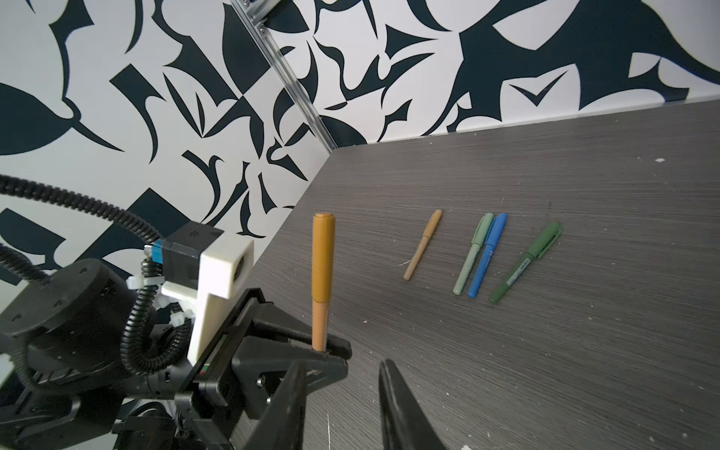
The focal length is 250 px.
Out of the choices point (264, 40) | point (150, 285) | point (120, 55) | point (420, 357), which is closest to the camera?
point (150, 285)

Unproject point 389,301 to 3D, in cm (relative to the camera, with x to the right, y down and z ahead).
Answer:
(7.5, 11.5, 41.6)

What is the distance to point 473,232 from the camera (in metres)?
0.410

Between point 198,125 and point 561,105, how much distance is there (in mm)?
785

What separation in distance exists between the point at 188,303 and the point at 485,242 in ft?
1.272

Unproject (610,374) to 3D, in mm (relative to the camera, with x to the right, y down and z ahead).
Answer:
(259, 133, 244)

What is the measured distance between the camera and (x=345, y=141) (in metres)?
0.861

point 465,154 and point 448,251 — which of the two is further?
point 465,154

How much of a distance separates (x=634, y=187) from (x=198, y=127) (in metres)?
0.823

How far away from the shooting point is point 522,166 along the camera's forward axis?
0.436 metres

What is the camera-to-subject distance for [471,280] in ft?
1.200

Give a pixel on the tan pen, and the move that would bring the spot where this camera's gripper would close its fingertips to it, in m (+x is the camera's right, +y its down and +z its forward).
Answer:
(422, 246), offset (0.138, -0.019, 0.341)

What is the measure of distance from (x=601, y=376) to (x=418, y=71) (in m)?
0.569

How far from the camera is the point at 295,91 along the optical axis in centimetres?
78.8

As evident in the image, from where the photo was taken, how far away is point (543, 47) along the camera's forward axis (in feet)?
1.398

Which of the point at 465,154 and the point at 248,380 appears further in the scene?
the point at 465,154

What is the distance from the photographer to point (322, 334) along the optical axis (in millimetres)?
178

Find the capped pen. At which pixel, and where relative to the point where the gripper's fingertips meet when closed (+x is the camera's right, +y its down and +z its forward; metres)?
[323,257], offset (-0.011, -0.034, 0.052)

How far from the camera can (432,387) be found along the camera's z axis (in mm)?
314
